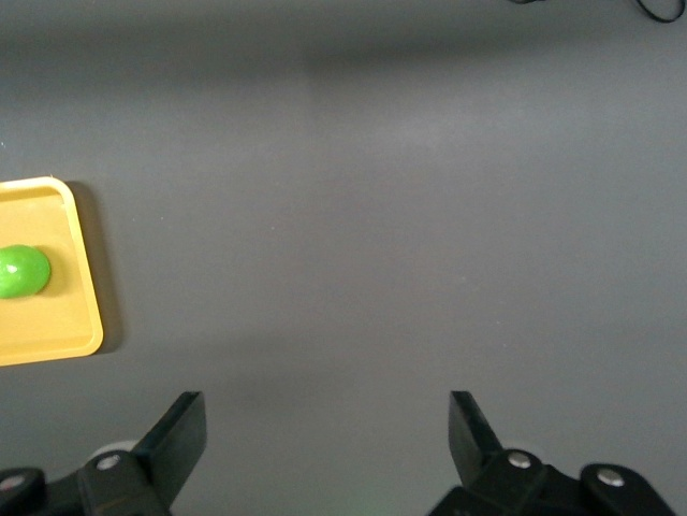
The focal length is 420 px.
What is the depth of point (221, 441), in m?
0.660
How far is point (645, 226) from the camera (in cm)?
59.9
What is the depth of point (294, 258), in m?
0.616
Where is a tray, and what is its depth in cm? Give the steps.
Location: (50, 325)
Edges: (51, 177), (51, 359)
Apparent span = 359 - 177 = 182 px
Physical span: about 27.3 cm
Distance from the camera = focal length * physical span / apparent span = 420 * 27.3 / 182 = 63.0 cm
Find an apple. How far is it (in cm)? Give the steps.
Location: (25, 266)
Edges: (25, 245), (25, 296)
Apparent span = 296 - 245 = 51 px
Physical span: about 7.2 cm
Distance from the camera = focal length * physical span / apparent span = 420 * 7.2 / 51 = 59.3 cm
